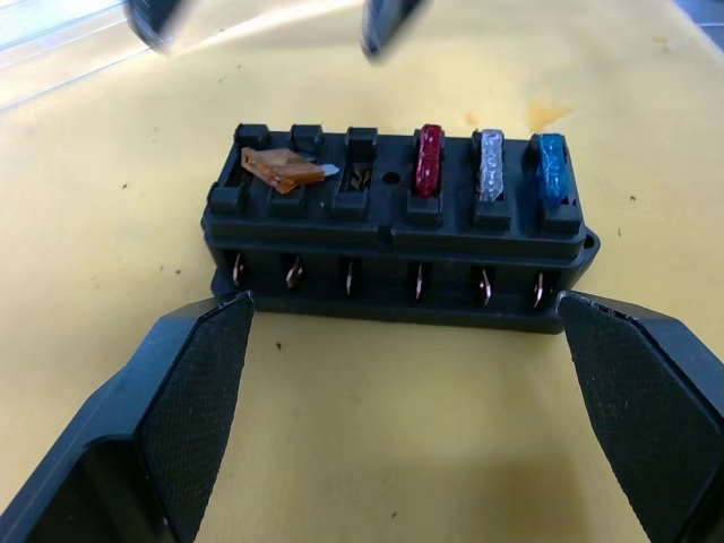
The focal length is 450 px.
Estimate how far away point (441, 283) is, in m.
0.113
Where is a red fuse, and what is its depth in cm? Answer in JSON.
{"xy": [431, 135], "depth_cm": 11.3}
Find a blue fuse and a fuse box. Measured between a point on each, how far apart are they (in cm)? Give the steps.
Blue fuse: pixel (551, 174), depth ≈ 10.4 cm
Fuse box: pixel (433, 229), depth ≈ 10.5 cm
Gap in the image plane ≈ 3.1 cm
Depth gap = 10.5 - 10.4 = 0.1 cm
Distance = √(gap in the image plane² + depth gap²) = √(3.1² + 0.1²) = 3.1 cm
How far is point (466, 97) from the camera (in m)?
0.177
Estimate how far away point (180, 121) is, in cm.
17.9
